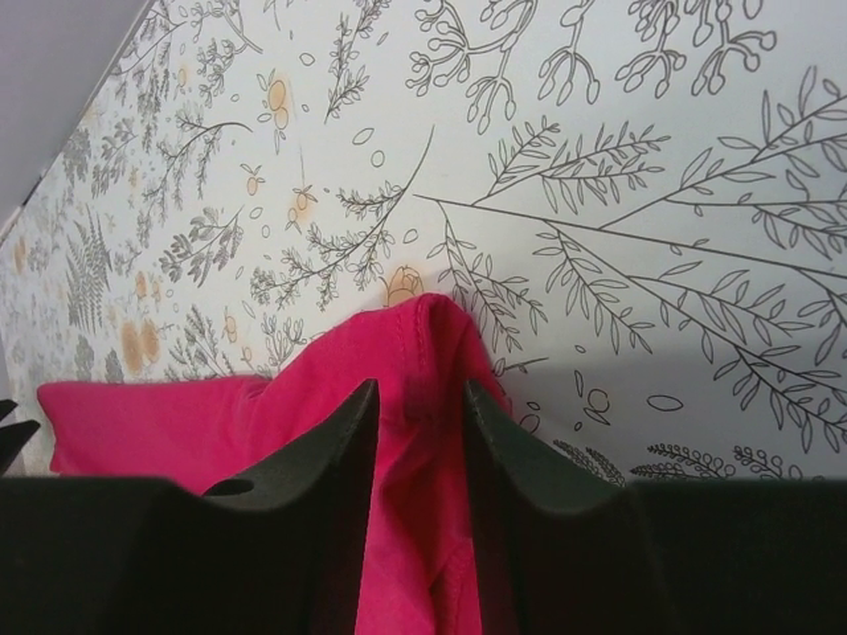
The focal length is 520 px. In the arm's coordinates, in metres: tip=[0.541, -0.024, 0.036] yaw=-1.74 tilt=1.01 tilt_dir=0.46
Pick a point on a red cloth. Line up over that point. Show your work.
Red cloth: pixel (195, 433)
Going straight down, the gripper lands at: (439, 384)
Offset right in the picture ≈ -0.198 m
Offset up in the picture ≈ -0.062 m
Picture right, in the arm's axes = (cos(yaw), sin(yaw)) = (cos(-1.74), sin(-1.74)) = (-0.168, -0.986)
Picture up, in the arm's axes = (-sin(yaw), cos(yaw)) = (0.986, -0.168)
Move = offset right × picture right + offset up × picture up = -0.198 × (-0.168, -0.986) + (-0.062) × (0.986, -0.168) = (-0.028, 0.206) m
Goal = tip + move = (0.541, -0.024) + (-0.028, 0.206) = (0.513, 0.182) m
Length of the move = √((-0.028)² + 0.206²) = 0.208 m
Lined up to begin with (within 0.02 m)? 0.208 ≥ 0.02, so no
